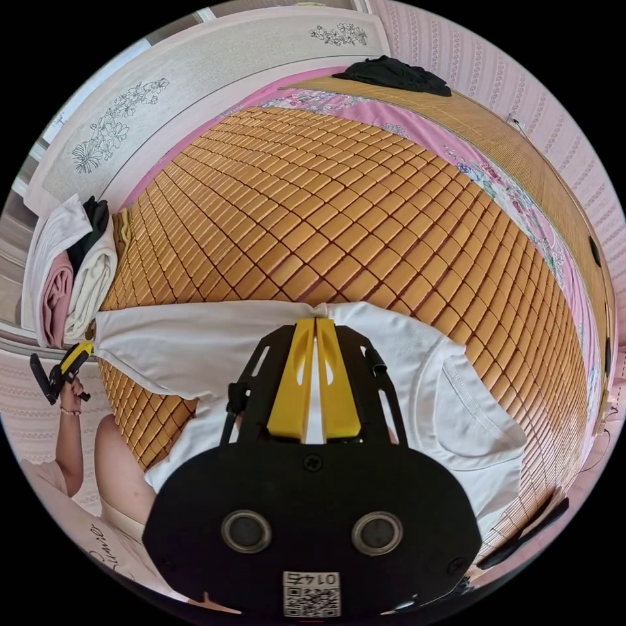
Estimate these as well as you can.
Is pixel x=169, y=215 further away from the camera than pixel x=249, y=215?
yes

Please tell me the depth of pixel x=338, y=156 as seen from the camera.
24.0 centimetres

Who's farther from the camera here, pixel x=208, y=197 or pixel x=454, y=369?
pixel x=208, y=197

